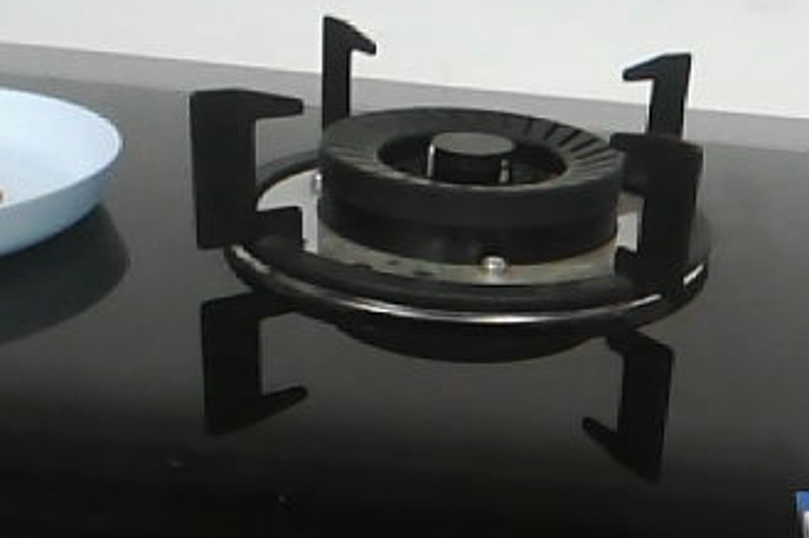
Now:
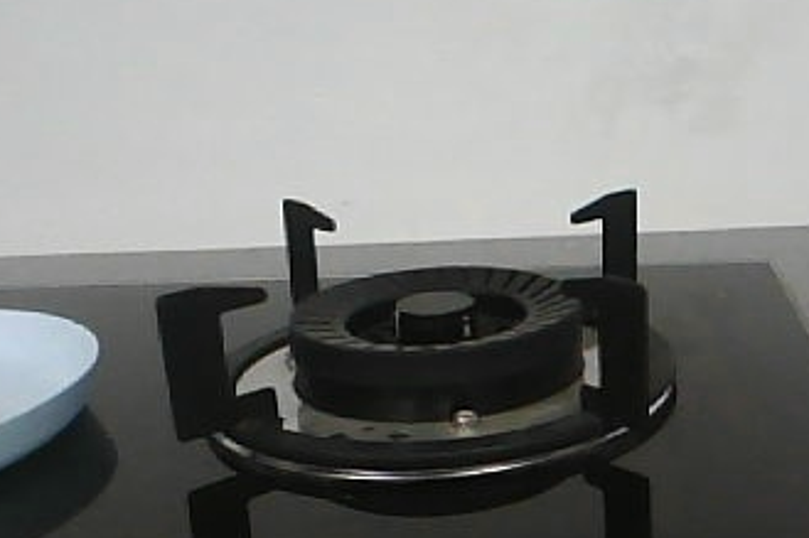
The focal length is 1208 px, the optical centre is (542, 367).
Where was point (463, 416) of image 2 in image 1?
[492, 262]
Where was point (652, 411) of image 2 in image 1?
[686, 282]
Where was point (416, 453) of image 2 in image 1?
[440, 292]
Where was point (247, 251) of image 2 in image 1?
[270, 71]
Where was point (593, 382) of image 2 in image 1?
[630, 244]
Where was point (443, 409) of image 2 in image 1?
[472, 252]
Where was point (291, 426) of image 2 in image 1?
[313, 249]
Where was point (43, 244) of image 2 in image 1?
[61, 37]
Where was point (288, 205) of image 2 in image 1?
[328, 22]
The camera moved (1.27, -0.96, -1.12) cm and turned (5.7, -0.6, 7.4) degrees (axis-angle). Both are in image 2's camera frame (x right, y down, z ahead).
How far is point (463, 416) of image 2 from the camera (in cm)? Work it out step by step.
In image 1: (492, 262)
Lens distortion: small
Corrected for the turn = (492, 262) rotated by (-5.7, 0.6, -7.4) degrees = (499, 389)
Parallax in x = 499 - 463 = 36 px
Pixels from centre = 499 - 542 = -43 px
Depth = (focal length * move right - pixels from centre * move ahead) / parallax = (1208 * 1.27 - (-43) * (-1.12)) / 36 = (1534.16 - 48.16) / 36 = 1486 / 36 = 41.3 cm
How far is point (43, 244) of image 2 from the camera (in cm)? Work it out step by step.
In image 1: (61, 37)
Lens distortion: small
Corrected for the turn = (61, 37) rotated by (-5.7, 0.6, -7.4) degrees = (55, 226)
Parallax in y = 226 - 244 = -18 px
Pixels from centre = 226 - 367 = -141 px
Depth = (focal length * move down - pixels from centre * move ahead) / parallax = (1208 * (-0.96) - (-141) * (-1.12)) / (-18) = (-1159.68 - 157.92) / (-18) = -1317.6 / (-18) = 73.2 cm
